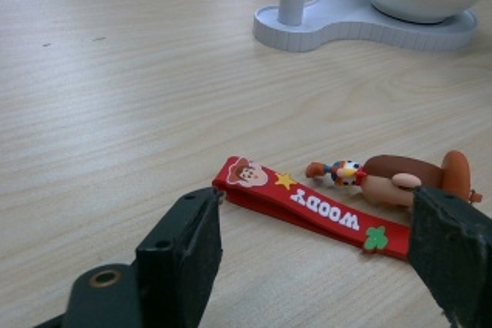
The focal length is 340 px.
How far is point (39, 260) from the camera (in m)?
0.122
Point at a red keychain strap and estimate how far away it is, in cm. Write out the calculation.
Position in the image: (263, 189)
Endpoints: (306, 228), (319, 193)
Size in pixels = sqrt((319 - 306)^2 + (228 - 193)^2) = 37 px
Actual size ≈ 1.6 cm
Depth = focal length * actual size / size in pixels = 340 * 1.6 / 37 = 14.7 cm
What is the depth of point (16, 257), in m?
0.121
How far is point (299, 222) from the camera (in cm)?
14.7
